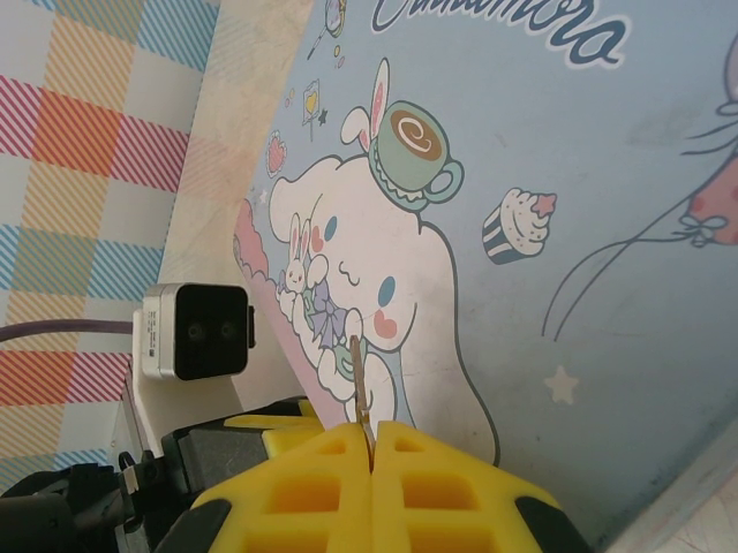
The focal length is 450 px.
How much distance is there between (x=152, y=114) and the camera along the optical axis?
62.0cm

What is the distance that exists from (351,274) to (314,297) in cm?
2.0

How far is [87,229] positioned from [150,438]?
0.541 m

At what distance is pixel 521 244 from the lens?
0.088 metres

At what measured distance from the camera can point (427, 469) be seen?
0.235 feet

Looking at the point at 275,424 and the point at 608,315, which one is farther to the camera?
the point at 275,424

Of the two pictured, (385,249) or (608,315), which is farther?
(385,249)

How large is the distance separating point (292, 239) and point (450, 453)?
10.0 cm

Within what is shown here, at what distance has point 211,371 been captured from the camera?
0.202 metres

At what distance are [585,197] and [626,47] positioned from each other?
0.026 m

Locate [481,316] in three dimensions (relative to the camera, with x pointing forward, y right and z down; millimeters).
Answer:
(93, 24, 8)

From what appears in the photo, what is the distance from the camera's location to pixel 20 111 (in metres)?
0.541

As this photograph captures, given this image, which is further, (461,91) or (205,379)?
(205,379)

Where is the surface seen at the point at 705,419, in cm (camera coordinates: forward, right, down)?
(6.4, 4.8, 2.0)

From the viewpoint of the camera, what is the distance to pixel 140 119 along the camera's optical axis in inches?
24.14

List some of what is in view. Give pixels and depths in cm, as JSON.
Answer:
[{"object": "key", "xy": [358, 377], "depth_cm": 11.7}]

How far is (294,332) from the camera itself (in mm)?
151

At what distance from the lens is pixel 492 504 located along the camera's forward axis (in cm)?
6.2
